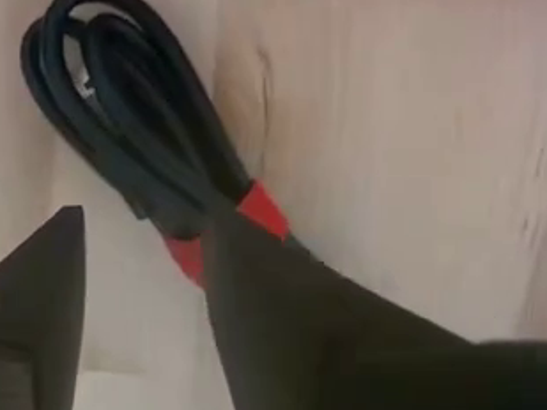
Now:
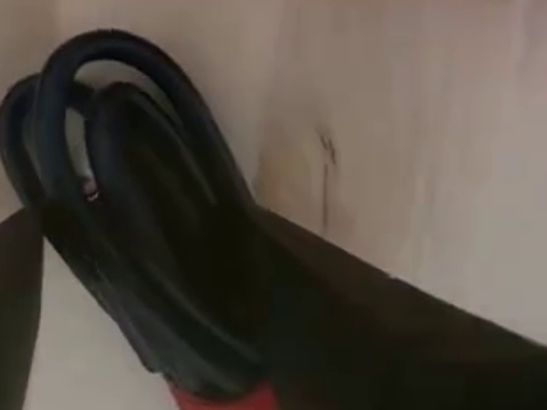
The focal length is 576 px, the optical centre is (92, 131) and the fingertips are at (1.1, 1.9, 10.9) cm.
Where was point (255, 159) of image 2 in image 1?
[213, 71]
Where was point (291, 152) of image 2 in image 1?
[238, 64]
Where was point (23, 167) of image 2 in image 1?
[40, 80]
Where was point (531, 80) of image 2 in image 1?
[408, 5]
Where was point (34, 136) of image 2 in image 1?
[44, 56]
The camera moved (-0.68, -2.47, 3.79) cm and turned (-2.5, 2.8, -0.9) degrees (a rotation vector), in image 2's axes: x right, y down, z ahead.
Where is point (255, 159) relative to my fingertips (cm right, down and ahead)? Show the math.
Match in image 1: (213, 71)
Lens distortion: small
With the camera's turn undone = (213, 71) rotated by (2.5, -2.8, 0.9) degrees = (186, 48)
Parallax in y = 48 − 159 = -111 px
Pixels from centre = 48 − 131 = -83 px
Depth = (focal length × move down − pixels from centre × move ahead) / parallax = (576 × (-2.47) − (-83) × 3.79) / (-111) = (-1422.72 − (-314.57)) / (-111) = -1108.15 / (-111) = 10.0 cm
Right of the camera = (x − centre x) × depth / focal length = (255 − 92) × 10.0 / 576 = 2.8 cm
Down from the camera = (y − centre y) × depth / focal length = (159 − 131) × 10.0 / 576 = 0.5 cm
Offset = (right, down, depth) − fingertips = (2.8, 0.5, 10.0) − (1.1, 1.9, 10.9) = (1.7, -1.4, -0.9) cm
Is that point where the fingertips would close? maybe
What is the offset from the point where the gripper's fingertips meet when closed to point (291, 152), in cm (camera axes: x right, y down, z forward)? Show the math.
Match in image 1: (238, 64)
Lens distortion: small
With the camera's turn undone = (238, 64) rotated by (2.5, -2.8, 0.9) degrees = (210, 41)
Parallax in y = 41 − 152 = -111 px
Pixels from centre = 41 − 131 = -90 px
Depth = (focal length × move down − pixels from centre × move ahead) / parallax = (576 × (-2.47) − (-90) × 3.79) / (-111) = (-1422.72 − (-341.1)) / (-111) = -1081.62 / (-111) = 9.7 cm
Right of the camera = (x − centre x) × depth / focal length = (291 − 92) × 9.7 / 576 = 3.4 cm
Down from the camera = (y − centre y) × depth / focal length = (152 − 131) × 9.7 / 576 = 0.4 cm
Offset = (right, down, depth) − fingertips = (3.4, 0.4, 9.7) − (1.1, 1.9, 10.9) = (2.3, -1.5, -1.2) cm
Is that point where the fingertips would close? no
